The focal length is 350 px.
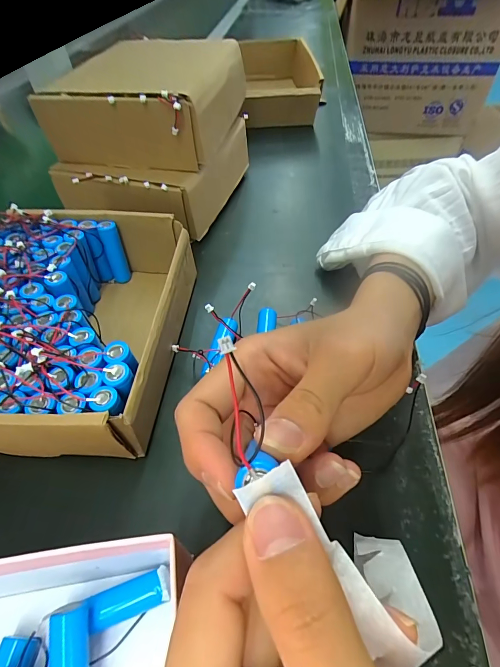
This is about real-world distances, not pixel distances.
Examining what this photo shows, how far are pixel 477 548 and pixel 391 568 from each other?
256 millimetres

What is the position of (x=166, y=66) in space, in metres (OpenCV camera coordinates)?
(-0.088, -0.282, 0.369)

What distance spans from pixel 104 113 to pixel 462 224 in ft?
0.936

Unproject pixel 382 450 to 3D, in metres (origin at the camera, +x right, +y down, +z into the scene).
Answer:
(0.078, 0.069, 0.207)

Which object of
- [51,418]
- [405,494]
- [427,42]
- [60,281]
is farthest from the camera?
[427,42]

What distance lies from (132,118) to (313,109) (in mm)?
326

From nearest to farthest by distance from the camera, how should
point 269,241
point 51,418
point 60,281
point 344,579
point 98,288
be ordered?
point 344,579
point 51,418
point 60,281
point 98,288
point 269,241

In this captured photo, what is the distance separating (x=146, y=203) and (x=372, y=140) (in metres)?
1.308

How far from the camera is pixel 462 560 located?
17.0 cm

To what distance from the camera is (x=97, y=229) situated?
0.256 m

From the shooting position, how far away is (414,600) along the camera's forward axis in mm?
119

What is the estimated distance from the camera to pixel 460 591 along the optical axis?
16.3 centimetres

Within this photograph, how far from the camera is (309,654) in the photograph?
0.069 metres

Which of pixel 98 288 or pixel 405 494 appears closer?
pixel 405 494

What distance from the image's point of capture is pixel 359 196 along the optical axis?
0.389 meters

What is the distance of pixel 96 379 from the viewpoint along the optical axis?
0.175m

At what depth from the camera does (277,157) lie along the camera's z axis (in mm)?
456

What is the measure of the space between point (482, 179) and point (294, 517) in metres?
0.272

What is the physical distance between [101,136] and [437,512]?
35.6cm

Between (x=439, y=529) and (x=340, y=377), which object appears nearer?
(x=340, y=377)

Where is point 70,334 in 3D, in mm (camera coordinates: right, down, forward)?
(-99, 1, 192)

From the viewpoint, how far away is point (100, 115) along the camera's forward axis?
0.893ft

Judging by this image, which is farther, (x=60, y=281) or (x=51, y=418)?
(x=60, y=281)
